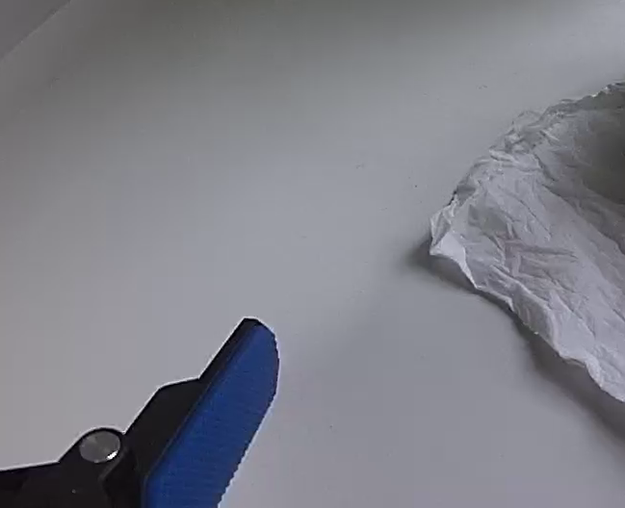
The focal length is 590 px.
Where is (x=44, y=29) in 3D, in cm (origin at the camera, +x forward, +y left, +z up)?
(35.2, 19.1, 13.7)

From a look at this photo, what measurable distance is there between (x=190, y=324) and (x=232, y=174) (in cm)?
7.7

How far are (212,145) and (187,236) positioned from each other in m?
0.052

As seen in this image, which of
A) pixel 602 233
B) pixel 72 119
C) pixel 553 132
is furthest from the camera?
pixel 72 119

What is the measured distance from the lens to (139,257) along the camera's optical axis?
0.884 feet

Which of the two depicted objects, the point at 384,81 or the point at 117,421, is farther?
the point at 384,81

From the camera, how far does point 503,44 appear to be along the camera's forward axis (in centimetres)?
27.9

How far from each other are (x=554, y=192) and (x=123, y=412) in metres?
0.201

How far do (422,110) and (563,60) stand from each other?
77 mm

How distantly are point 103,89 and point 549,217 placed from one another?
0.902ft

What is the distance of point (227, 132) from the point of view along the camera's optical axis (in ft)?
0.970

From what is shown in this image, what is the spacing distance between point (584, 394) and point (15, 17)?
1.273 ft

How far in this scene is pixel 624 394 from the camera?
177 millimetres

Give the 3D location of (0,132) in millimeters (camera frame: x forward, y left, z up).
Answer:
(358, 219, 70)

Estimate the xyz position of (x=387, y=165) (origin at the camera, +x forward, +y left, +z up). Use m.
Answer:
(0.257, -0.033, 0.039)

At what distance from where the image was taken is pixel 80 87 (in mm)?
356

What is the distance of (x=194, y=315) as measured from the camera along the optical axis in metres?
0.245

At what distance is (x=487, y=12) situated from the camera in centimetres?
29.5

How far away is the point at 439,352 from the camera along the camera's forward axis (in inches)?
8.18

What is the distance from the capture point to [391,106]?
0.904ft

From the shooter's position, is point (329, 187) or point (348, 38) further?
point (348, 38)

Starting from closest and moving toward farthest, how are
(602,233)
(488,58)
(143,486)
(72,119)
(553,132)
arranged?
(143,486), (602,233), (553,132), (488,58), (72,119)

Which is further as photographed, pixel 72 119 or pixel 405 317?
pixel 72 119
